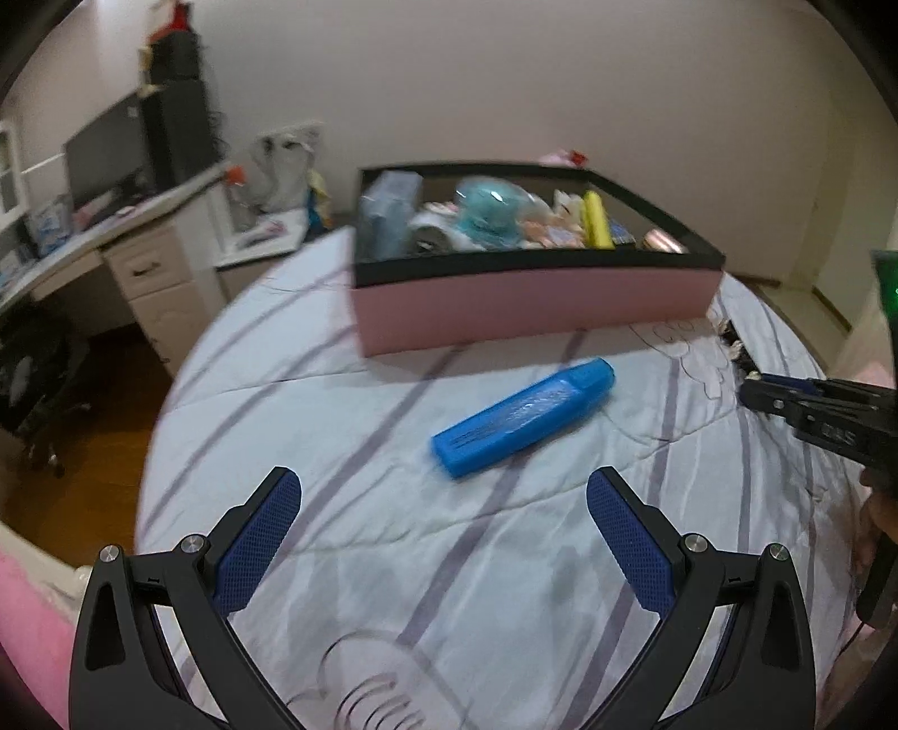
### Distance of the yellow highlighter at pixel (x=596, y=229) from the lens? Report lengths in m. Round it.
About 0.22 meters.

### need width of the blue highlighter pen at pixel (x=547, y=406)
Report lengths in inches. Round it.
About 1 inch.

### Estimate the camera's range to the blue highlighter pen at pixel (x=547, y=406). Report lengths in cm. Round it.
About 15 centimeters.

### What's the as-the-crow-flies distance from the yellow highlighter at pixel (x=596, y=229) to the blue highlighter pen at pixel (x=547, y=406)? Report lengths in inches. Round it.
About 6 inches.

